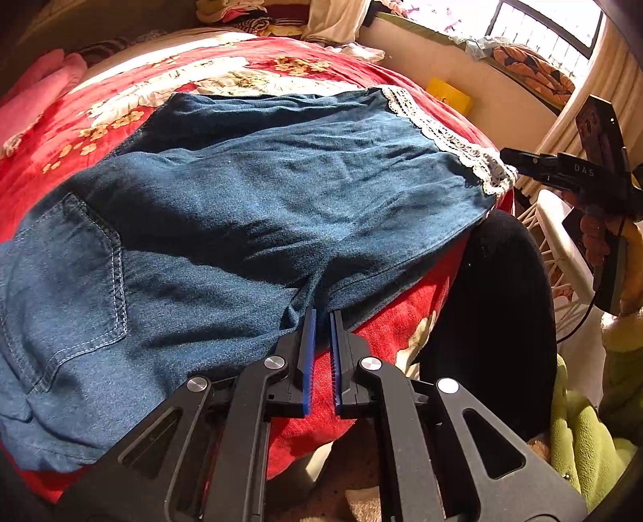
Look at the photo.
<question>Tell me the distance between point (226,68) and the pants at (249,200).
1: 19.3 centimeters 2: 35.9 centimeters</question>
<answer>2: 35.9 centimeters</answer>
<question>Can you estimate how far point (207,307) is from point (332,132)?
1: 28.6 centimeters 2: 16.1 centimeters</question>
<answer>2: 16.1 centimeters</answer>
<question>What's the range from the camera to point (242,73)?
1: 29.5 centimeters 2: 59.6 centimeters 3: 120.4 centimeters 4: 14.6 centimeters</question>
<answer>1: 29.5 centimeters</answer>
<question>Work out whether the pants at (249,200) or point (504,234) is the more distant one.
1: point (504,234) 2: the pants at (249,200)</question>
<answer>1: point (504,234)</answer>
